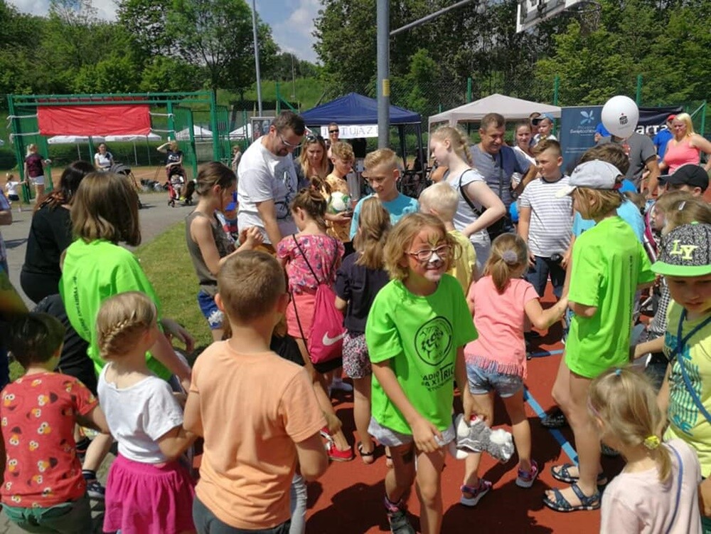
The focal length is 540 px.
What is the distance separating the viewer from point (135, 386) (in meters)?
2.23

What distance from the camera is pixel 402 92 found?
2300cm

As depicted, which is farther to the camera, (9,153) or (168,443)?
(9,153)

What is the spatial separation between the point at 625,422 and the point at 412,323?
92cm

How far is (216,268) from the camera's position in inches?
143

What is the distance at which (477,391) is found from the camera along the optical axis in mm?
3213

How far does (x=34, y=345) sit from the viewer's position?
2.48m

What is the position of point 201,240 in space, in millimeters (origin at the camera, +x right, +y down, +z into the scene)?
(-1014, -176, 3564)

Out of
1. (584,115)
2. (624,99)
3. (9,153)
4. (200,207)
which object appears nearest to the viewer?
(200,207)

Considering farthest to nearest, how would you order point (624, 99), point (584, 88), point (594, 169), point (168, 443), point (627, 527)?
point (584, 88) > point (624, 99) > point (594, 169) > point (168, 443) > point (627, 527)

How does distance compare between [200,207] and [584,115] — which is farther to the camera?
[584,115]

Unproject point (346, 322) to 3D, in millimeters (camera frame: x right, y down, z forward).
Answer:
(-57, 354, 3480)

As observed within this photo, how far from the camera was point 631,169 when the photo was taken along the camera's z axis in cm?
619

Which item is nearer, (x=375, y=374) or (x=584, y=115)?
(x=375, y=374)

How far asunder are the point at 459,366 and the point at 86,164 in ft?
9.48

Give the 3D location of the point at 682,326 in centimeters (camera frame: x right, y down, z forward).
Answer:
(123, 22, 204)

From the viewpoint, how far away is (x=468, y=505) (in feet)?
10.3

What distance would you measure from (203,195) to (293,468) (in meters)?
2.16

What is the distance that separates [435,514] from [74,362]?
7.56 feet

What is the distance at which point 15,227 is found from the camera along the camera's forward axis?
41.6 feet

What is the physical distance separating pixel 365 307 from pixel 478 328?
0.70m

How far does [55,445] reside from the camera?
2332 mm

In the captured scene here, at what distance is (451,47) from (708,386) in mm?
41501
